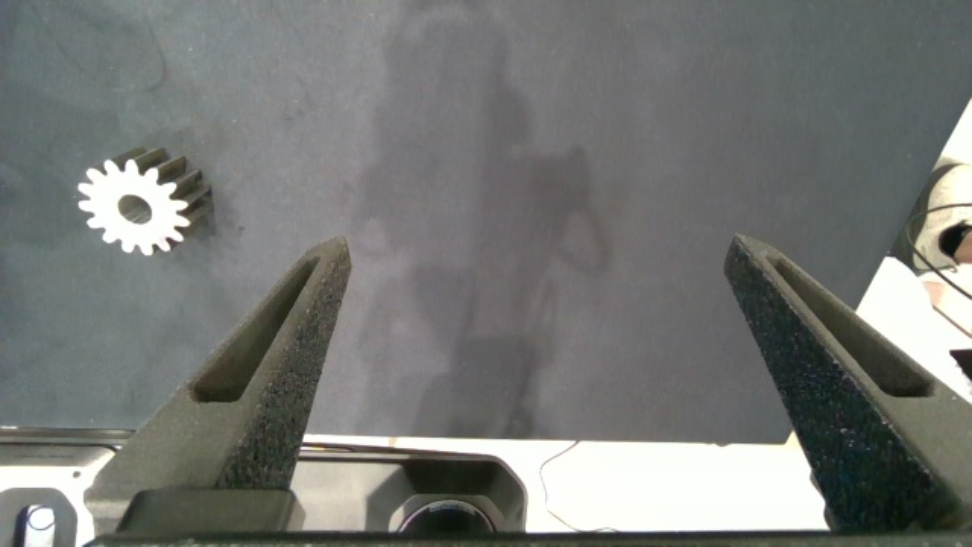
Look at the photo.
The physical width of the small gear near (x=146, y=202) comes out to 2.2 inches.
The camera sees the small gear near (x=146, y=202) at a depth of 10.1 inches.
